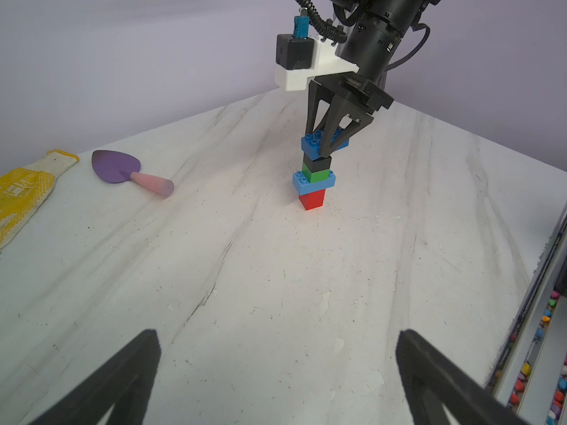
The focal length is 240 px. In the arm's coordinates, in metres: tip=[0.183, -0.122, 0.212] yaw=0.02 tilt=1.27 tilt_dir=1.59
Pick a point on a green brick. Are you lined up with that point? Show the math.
Green brick: pixel (321, 175)
Spot straight below the gripper: (279, 420)
Offset right in the image ≈ 0.061 m
Offset up in the image ≈ 0.267 m
Image right, in the arm's axes = (cos(yaw), sin(yaw)) = (cos(0.02), sin(0.02)) = (1.000, 0.020)
Image up, in the arm's axes = (-sin(yaw), cos(yaw)) = (-0.020, 1.000)
Move = offset right × image right + offset up × image up = 0.061 × (1.000, 0.020) + 0.267 × (-0.020, 1.000) = (0.056, 0.268) m
Target = tip + move = (0.183, -0.122) + (0.056, 0.268) = (0.239, 0.146) m
Length of the move = √(0.056² + 0.268²) = 0.274 m
Lined up (within 0.02 m)? 0.274 ≥ 0.02, so no
